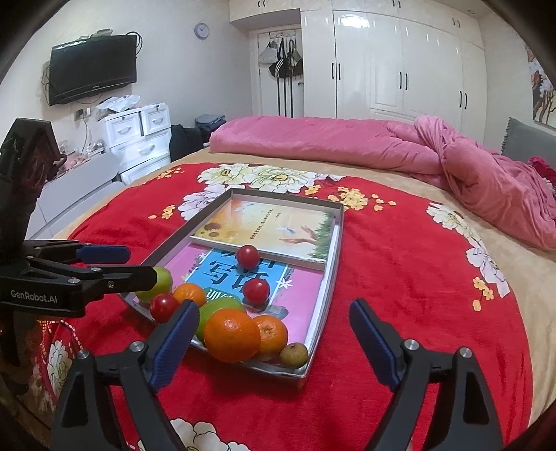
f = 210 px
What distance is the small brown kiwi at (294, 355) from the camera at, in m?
0.150 m or so.
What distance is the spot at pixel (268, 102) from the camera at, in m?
2.894 m or so.
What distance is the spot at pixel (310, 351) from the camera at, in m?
0.159 m or so.
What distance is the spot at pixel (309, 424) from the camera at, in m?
0.122 m or so.
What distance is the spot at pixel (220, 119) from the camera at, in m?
1.999 m or so.
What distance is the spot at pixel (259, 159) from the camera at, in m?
0.715 m or so.
